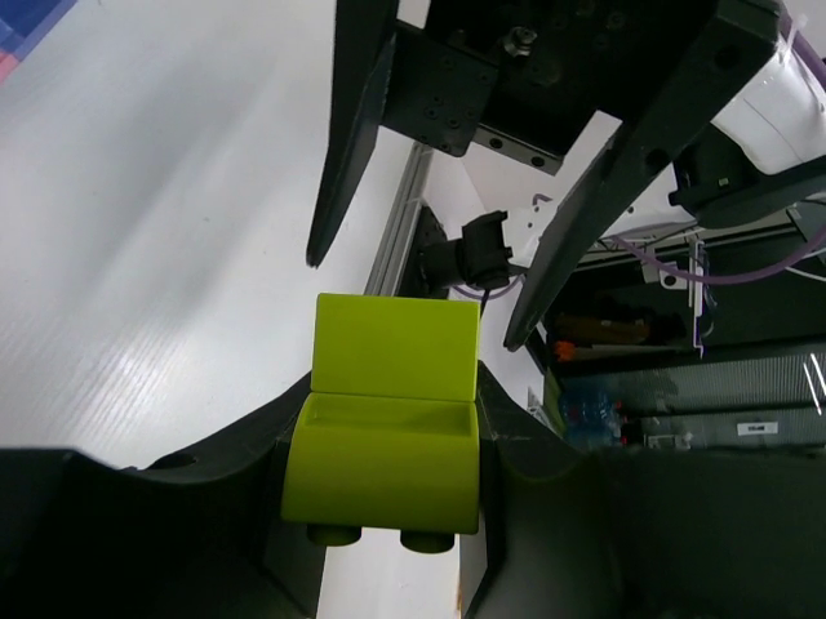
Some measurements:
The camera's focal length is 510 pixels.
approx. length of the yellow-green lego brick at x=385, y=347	1.2 inches
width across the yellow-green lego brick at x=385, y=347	0.7 inches
